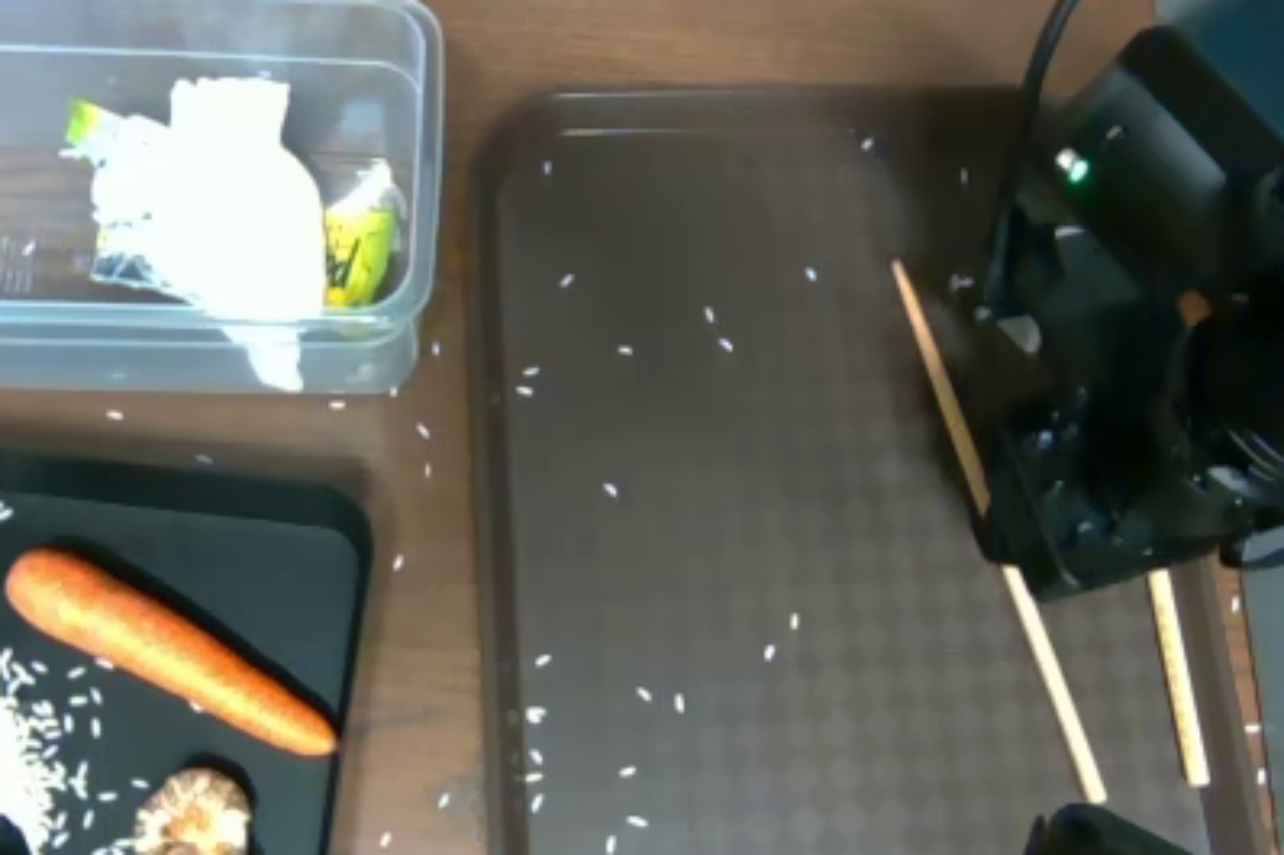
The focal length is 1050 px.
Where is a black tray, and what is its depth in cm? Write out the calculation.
Location: (701, 217)
Opposite edges: (484, 589), (987, 568)
Size in pixels = √((987 − 484)² + (589 − 568)²) = 503 px
Real size ≈ 20.9 cm
Distance = focal length × real size / size in pixels = 1050 × 20.9 / 503 = 43.6 cm
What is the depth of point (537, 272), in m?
0.46
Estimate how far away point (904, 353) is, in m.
0.46
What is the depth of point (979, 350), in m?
0.46
